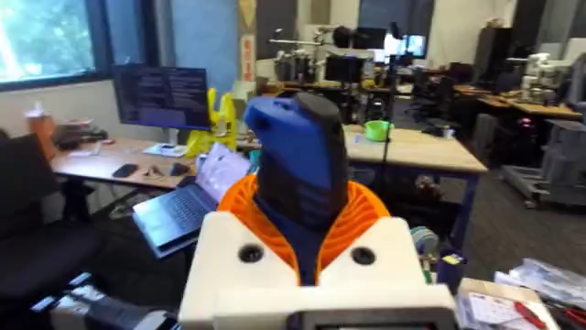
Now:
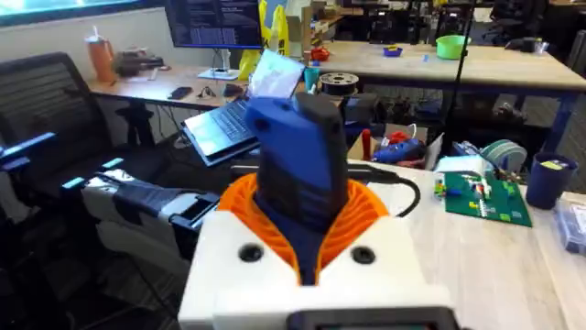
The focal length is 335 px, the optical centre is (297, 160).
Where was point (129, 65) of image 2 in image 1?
[70, 138]
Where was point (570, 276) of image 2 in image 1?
out of view
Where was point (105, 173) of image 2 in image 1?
[74, 291]
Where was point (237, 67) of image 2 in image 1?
[184, 143]
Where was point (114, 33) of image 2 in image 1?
[57, 106]
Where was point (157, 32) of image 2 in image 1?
[102, 104]
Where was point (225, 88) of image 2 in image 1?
[173, 168]
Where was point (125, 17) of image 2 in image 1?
[70, 90]
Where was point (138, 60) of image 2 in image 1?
[80, 132]
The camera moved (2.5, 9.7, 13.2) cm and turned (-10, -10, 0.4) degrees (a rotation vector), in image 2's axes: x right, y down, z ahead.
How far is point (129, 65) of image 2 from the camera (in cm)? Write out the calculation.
In image 1: (70, 138)
Lens distortion: small
Corrected for the turn = (70, 138) rotated by (10, 10, -0.4) degrees = (142, 84)
Disparity in y = 84 − 65 = 19 px
Pixels from centre = 84 − 160 = -76 px
Depth = (focal length × move down − pixels from centre × move ahead) / disparity = (335 × 9.7 − (-76) × 13.2) / 19 = (3249.5 − (-1003.2)) / 19 = 4252.7 / 19 = 223.8 cm
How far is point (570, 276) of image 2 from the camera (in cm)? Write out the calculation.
In image 1: out of view, so can't triangulate
Depth ≈ 57.4 cm
